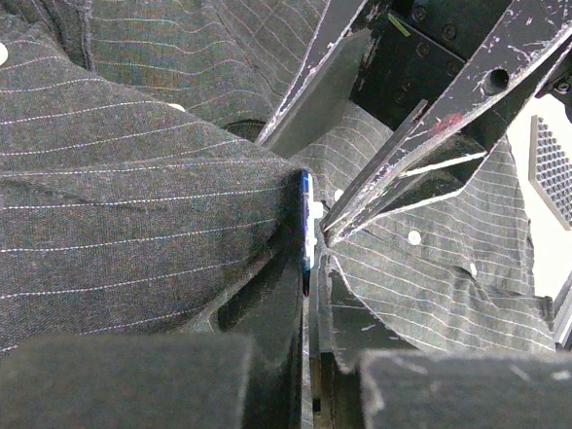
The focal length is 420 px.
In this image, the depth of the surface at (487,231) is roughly 41.8 centimeters.
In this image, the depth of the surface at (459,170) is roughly 18.8 centimeters.
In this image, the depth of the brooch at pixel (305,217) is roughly 14.1 centimeters.
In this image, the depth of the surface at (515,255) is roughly 44.3 centimeters.
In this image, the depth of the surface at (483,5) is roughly 15.2 centimeters.
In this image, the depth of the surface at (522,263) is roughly 45.2 centimeters.
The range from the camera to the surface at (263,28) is 27.7 centimeters.
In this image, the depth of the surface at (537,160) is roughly 55.9 centimeters.
